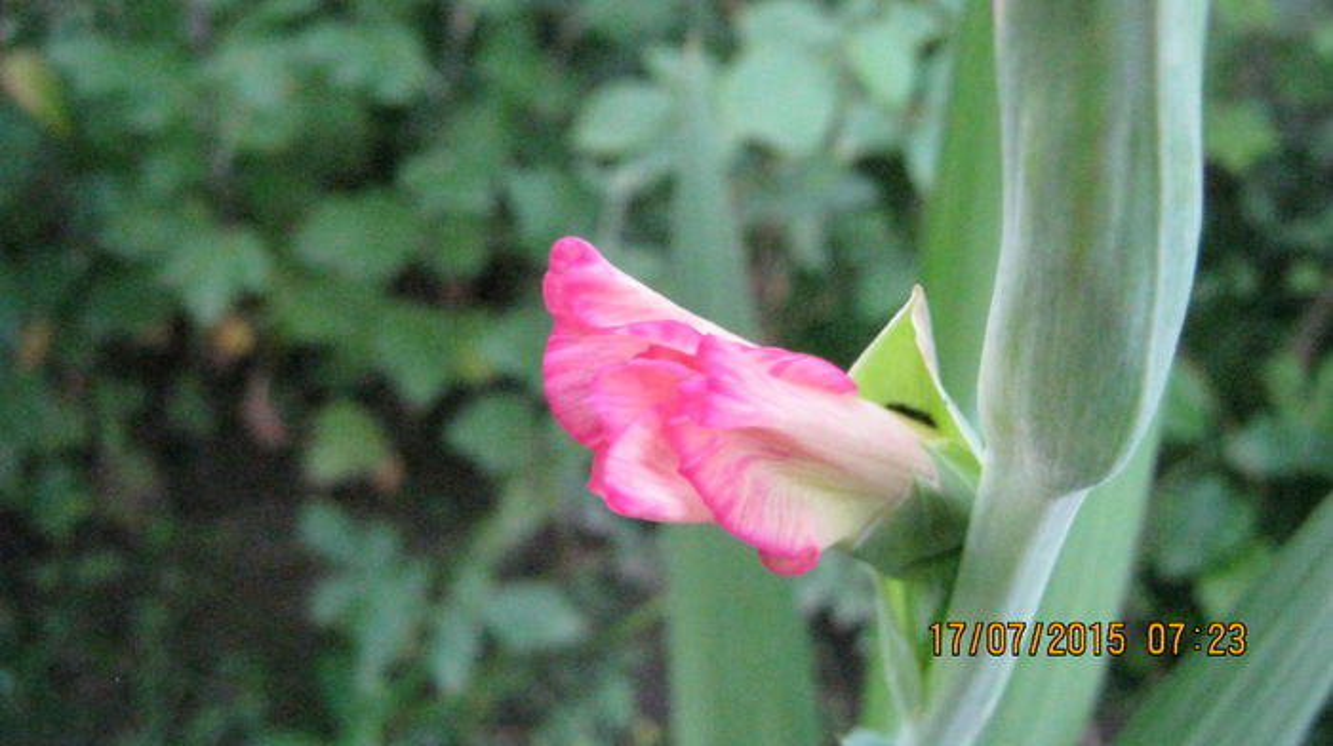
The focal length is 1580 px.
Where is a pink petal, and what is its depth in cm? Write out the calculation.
Position in the image: (789, 455)
Opposite edges: (680, 406), (895, 505)
Size in the image = sqrt((895 - 680)^2 + (505 - 406)^2) = 237 px
Real size ≈ 3.4 cm
Depth = focal length * real size / size in the image = 1580 * 3.4 / 237 = 22.7 cm
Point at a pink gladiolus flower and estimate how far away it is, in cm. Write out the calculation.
Position in the image: (715, 421)
Opposite edges: (547, 307), (882, 512)
Size in the image = sqrt((882 - 547)^2 + (512 - 307)^2) = 393 px
Real size ≈ 5.7 cm
Depth = focal length * real size / size in the image = 1580 * 5.7 / 393 = 22.9 cm
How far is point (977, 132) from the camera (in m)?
0.34
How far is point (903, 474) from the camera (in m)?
0.23
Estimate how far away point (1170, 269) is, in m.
0.19
